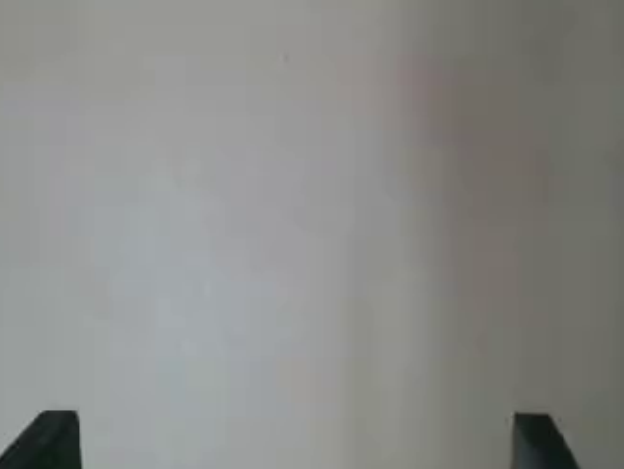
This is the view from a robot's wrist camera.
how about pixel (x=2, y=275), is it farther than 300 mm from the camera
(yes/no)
Yes

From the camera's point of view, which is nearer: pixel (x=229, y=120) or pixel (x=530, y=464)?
Pixel (x=530, y=464)

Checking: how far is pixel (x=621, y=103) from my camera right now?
574 mm

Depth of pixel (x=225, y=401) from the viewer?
633 mm

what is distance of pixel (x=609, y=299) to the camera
605 mm

